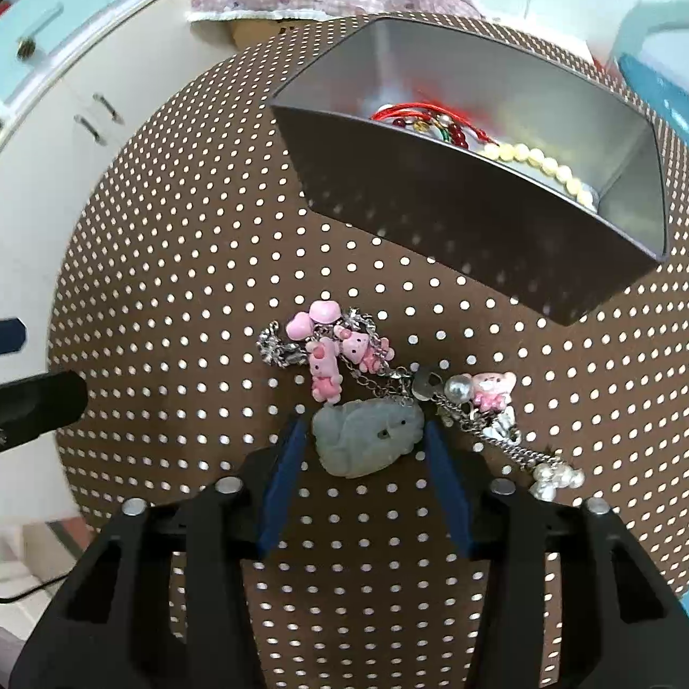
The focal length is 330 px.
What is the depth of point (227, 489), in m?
0.072
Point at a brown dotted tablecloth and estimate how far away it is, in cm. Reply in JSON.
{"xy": [176, 259], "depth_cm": 15.5}
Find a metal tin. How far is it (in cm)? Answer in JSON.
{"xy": [445, 205], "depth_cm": 10.0}
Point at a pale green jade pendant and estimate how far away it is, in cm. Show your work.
Pixel: (367, 433)
Endpoints: (363, 400), (376, 472)
Span in the image = sqrt((376 - 363)^2 + (472 - 400)^2) = 73 px
Physical span ≈ 2.7 cm
Distance = focal length * physical span / span in the image = 330 * 2.7 / 73 = 12.2 cm
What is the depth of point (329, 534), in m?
0.117
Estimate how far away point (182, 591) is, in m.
0.111
